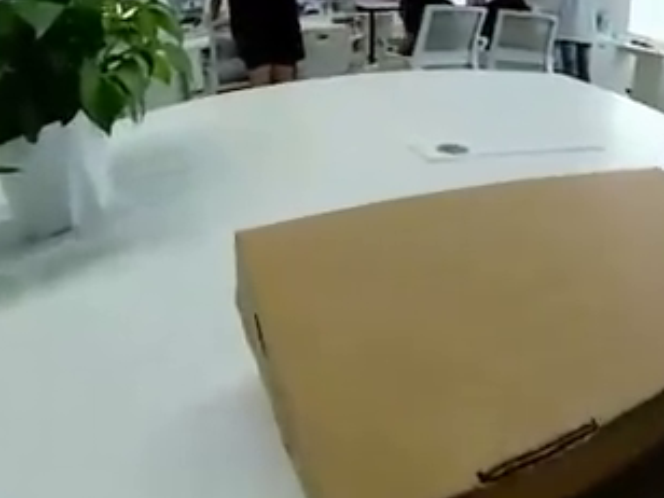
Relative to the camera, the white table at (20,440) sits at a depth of 23 cm.
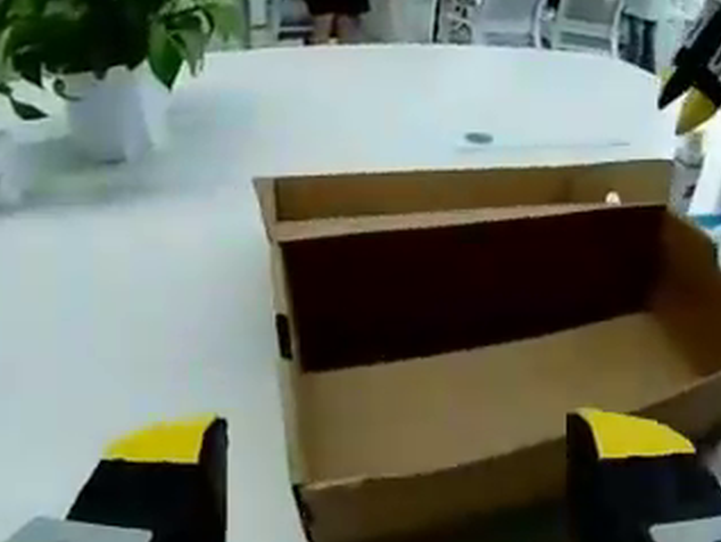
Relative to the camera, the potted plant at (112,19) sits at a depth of 41 cm.
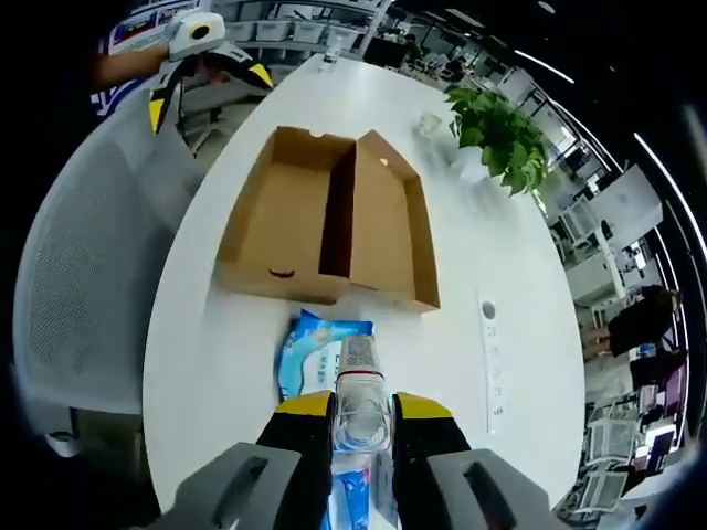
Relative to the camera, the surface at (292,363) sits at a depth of 26 cm.
